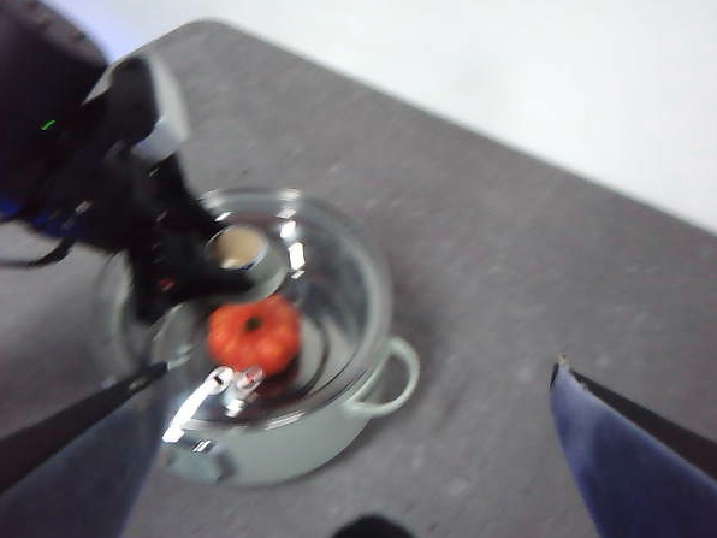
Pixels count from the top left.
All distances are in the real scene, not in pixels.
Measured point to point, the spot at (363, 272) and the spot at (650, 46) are 42.8 cm apart.
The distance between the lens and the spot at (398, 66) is 82.2 cm.
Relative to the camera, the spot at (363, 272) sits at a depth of 48.0 cm.
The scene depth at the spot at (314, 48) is 89.3 cm.
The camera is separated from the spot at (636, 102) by 65.7 cm.
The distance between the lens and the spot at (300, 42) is 90.2 cm.
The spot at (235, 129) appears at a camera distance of 78.2 cm.
